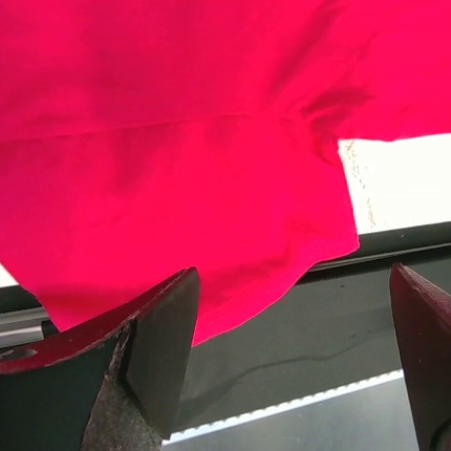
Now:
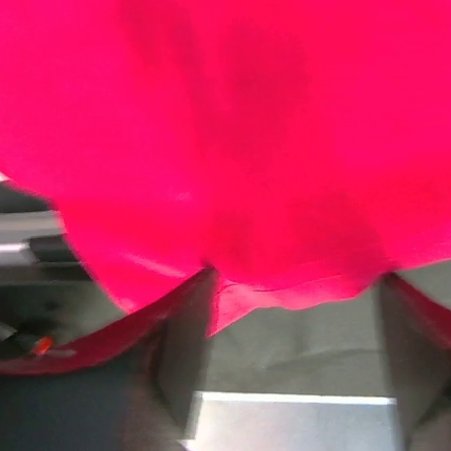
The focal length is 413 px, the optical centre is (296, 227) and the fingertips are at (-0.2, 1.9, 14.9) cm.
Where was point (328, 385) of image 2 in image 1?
[232, 407]
